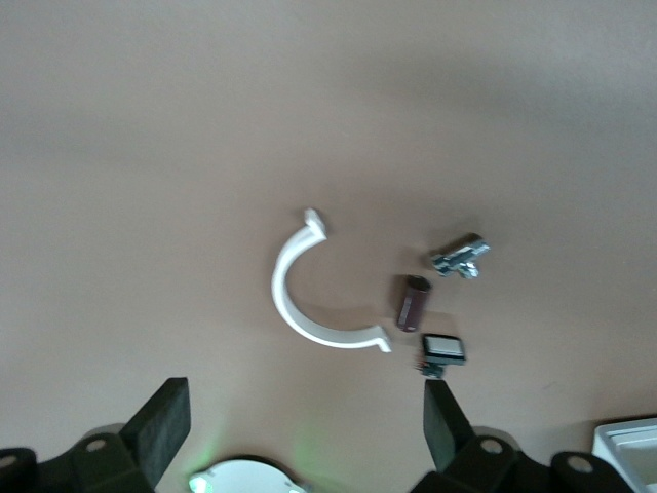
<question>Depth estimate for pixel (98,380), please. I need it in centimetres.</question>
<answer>54.8 centimetres</answer>
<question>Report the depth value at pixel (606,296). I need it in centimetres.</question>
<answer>46.6 centimetres</answer>
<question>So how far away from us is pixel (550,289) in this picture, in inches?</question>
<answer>18.2 inches</answer>
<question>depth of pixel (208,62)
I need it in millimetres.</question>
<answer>348 millimetres</answer>
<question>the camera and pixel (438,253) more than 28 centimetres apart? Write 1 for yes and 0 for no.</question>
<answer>1</answer>
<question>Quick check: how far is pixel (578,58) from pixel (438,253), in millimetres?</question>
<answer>218 millimetres</answer>
